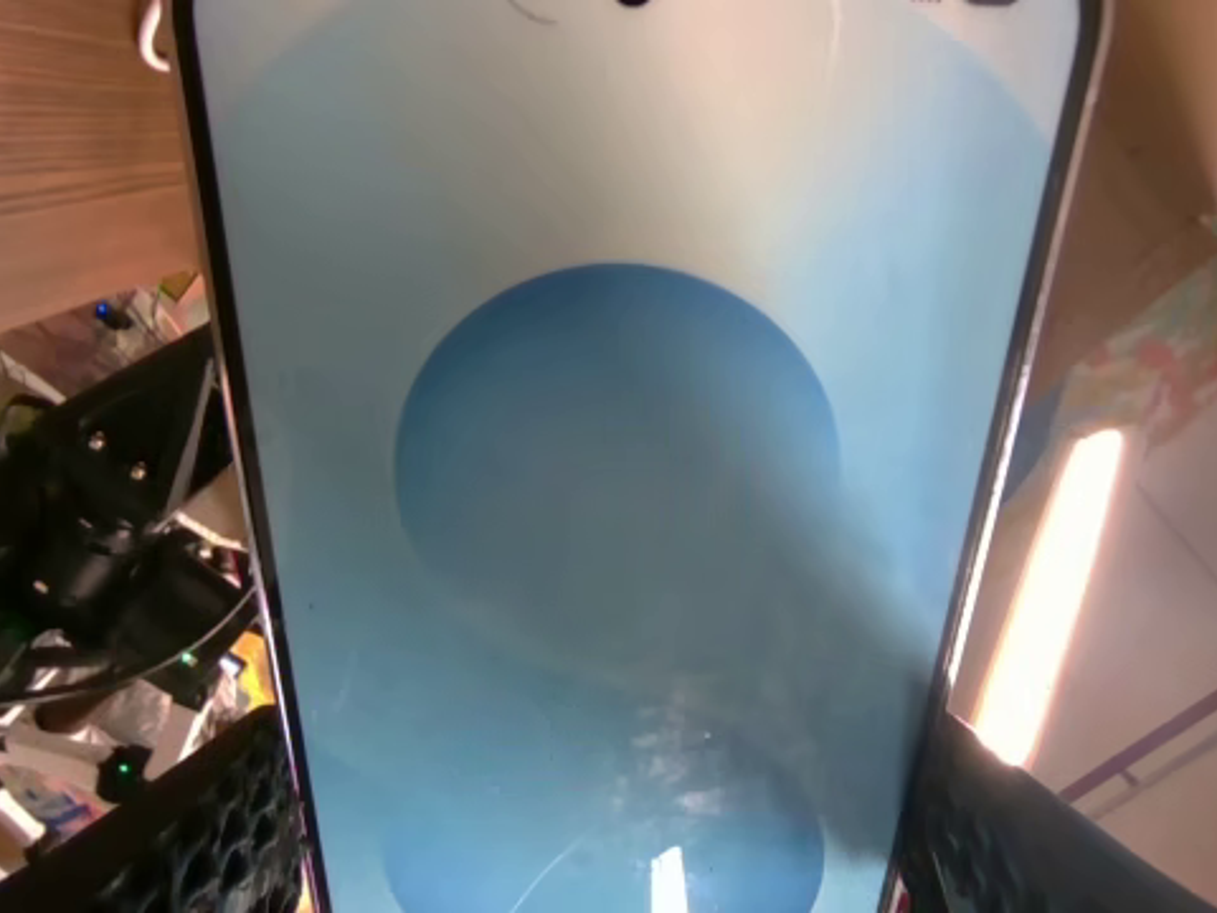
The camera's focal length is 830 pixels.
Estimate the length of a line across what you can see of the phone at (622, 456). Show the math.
Real size: about 7.0 cm
Opposite edges: (239, 456), (1002, 456)
Size in pixels = 1002 - 239 = 763 px
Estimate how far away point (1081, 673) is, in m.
2.45
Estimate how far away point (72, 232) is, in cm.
61.1
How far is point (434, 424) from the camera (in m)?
0.07
